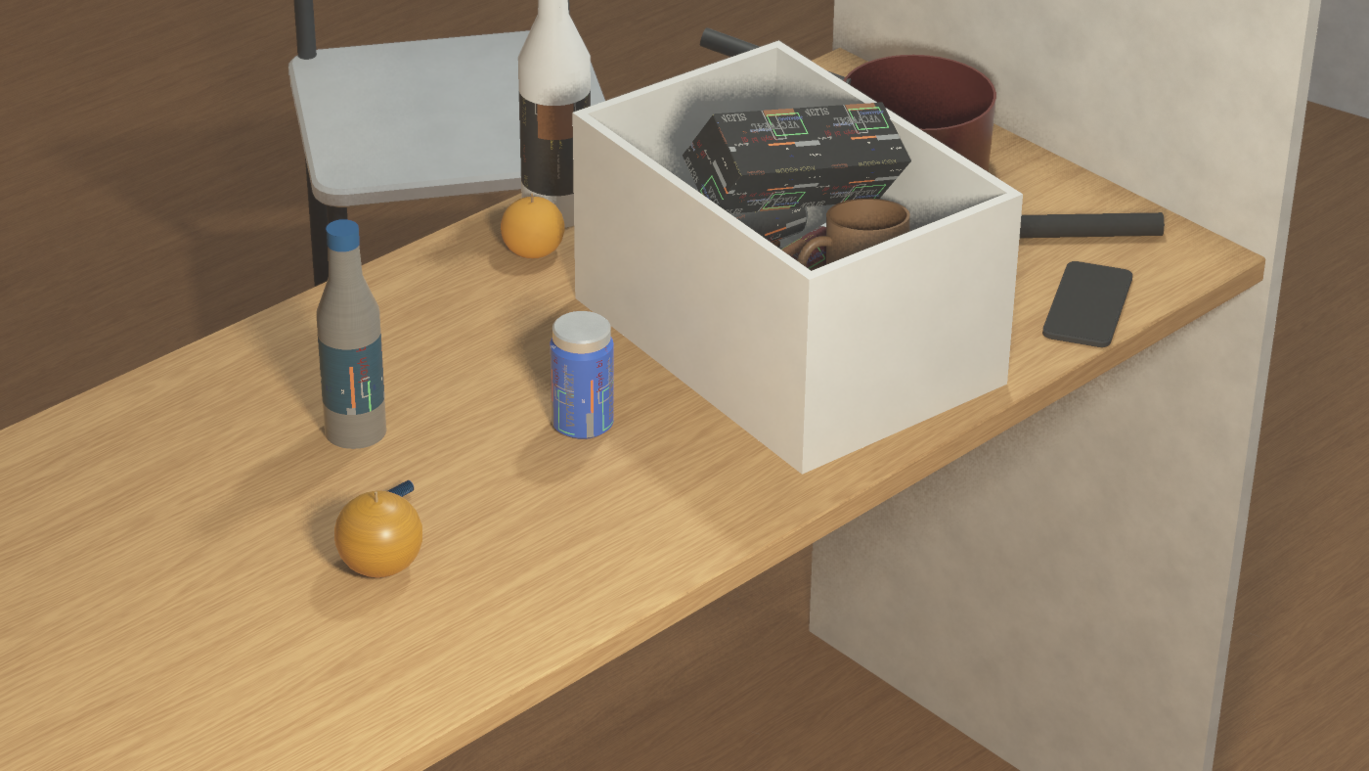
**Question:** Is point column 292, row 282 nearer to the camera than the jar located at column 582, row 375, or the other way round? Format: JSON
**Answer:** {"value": "jar located at column 582, row 375"}

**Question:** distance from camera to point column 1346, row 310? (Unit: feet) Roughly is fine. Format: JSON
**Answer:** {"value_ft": 16}

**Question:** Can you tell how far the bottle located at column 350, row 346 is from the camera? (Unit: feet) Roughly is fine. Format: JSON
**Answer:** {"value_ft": 9}

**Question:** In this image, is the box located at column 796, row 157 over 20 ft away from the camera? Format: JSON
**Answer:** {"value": false}

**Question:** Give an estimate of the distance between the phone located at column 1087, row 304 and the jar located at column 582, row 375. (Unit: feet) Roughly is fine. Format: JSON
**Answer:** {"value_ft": 2}

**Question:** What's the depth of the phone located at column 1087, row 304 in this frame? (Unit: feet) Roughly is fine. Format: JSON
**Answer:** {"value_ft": 10}

